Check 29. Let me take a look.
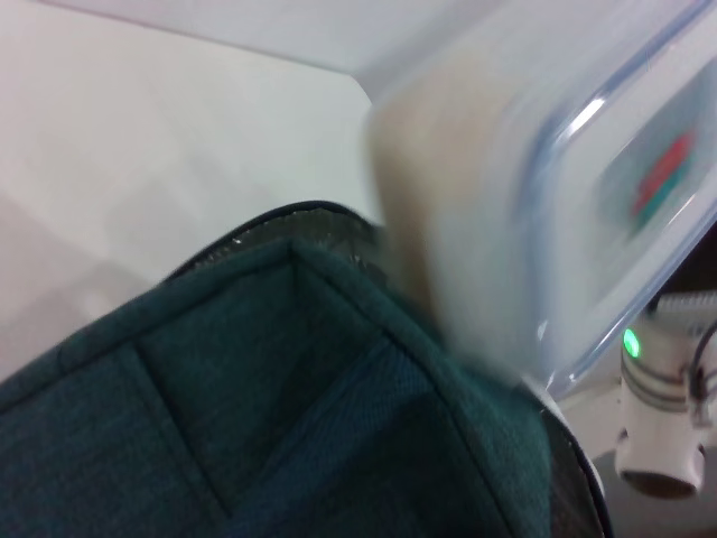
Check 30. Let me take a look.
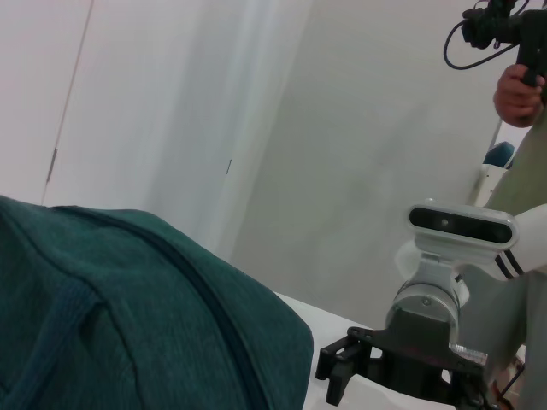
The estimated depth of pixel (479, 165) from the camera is 1.596 m.
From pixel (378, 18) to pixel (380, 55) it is 0.105 m.
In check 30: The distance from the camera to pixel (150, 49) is 0.780 m.
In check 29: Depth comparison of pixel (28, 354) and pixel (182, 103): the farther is pixel (182, 103).
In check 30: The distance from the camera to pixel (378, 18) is 1.554 m.
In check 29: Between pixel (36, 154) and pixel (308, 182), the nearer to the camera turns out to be pixel (36, 154).
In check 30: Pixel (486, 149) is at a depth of 1.590 m.
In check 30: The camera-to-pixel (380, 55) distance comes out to 1.571 m.
